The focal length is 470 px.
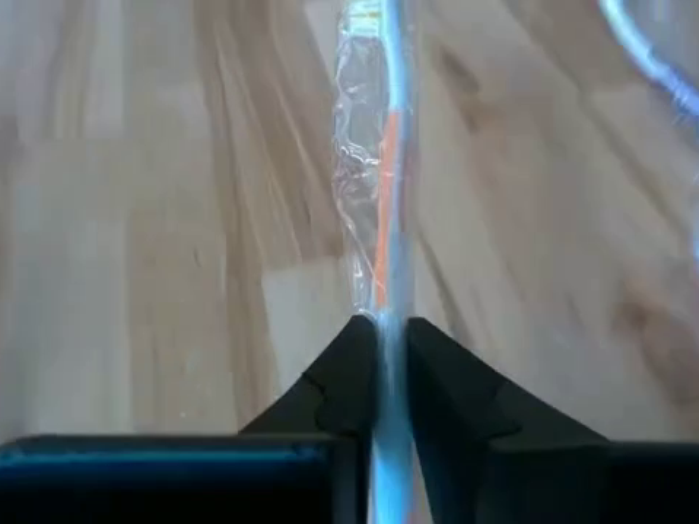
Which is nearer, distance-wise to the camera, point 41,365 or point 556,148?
point 41,365

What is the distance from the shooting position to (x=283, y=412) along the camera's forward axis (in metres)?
0.064

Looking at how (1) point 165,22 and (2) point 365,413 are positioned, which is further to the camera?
(1) point 165,22

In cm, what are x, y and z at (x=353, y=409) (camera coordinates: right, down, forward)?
(0.1, 2.0, 6.4)

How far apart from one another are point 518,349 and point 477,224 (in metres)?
0.045

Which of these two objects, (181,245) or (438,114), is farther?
(438,114)

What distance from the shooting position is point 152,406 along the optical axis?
0.138 metres

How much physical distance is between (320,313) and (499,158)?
88 millimetres

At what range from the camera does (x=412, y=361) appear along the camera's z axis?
0.291ft

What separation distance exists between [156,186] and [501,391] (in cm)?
15.4

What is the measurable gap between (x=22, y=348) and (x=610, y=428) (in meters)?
0.177

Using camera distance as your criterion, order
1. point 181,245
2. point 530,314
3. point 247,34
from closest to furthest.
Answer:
point 530,314, point 181,245, point 247,34

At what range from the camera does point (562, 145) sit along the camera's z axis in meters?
0.175

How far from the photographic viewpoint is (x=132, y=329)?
0.493 ft

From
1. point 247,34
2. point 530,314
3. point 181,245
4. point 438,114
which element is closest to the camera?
point 530,314

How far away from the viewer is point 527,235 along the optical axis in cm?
15.7

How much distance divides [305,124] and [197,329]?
0.301 feet

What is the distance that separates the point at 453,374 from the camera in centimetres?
7.6

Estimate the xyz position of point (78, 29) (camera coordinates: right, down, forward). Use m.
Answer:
(-0.137, -0.117, 0.235)

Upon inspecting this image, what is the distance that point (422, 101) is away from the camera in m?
0.192

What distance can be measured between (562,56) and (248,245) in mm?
153

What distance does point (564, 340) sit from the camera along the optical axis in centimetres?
13.9

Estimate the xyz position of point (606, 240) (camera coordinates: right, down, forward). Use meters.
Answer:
(0.084, -0.007, 0.154)
